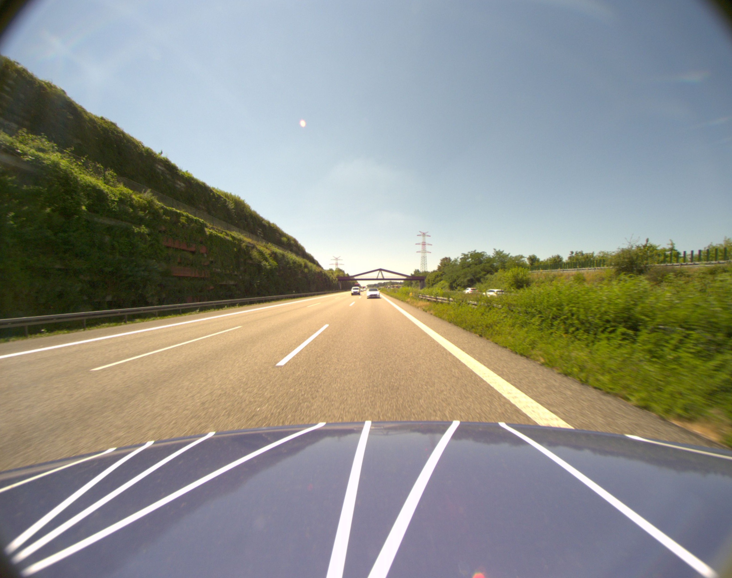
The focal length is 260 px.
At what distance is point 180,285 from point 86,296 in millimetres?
7261

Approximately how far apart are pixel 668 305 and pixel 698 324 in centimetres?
96

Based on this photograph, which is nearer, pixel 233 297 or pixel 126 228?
pixel 126 228

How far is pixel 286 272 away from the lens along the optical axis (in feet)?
164

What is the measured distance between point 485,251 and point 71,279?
78.5 metres

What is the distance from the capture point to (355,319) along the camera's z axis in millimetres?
13553

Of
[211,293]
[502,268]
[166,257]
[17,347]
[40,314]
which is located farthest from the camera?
[502,268]

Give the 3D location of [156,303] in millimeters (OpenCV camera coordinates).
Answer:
(-15030, 1022, 18835)

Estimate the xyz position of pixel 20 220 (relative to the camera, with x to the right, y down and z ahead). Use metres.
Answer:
(-16.23, -3.20, 12.42)

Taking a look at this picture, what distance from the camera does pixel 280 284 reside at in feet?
147

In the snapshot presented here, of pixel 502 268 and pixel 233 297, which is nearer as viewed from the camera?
pixel 233 297

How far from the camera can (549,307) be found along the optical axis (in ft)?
21.0

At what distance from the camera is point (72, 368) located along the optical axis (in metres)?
6.02

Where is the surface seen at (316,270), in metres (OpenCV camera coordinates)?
(-14.42, -5.45, 76.42)

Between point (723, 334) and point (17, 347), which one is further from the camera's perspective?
point (17, 347)

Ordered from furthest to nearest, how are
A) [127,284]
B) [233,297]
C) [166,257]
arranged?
[233,297] > [166,257] > [127,284]

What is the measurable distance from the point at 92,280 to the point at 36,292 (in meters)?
2.79

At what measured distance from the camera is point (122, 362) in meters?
6.42

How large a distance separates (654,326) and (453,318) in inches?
263

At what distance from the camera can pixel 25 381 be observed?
5.24 metres

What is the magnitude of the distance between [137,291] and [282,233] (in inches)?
2105

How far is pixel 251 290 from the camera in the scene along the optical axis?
34.2 m

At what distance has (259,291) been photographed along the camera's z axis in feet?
119
